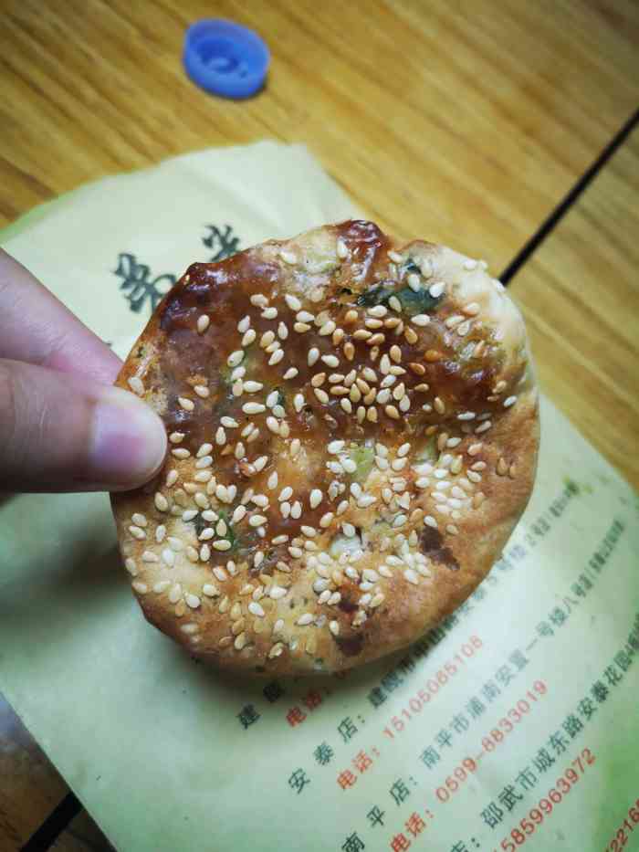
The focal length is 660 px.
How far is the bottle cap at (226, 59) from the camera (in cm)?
25.4
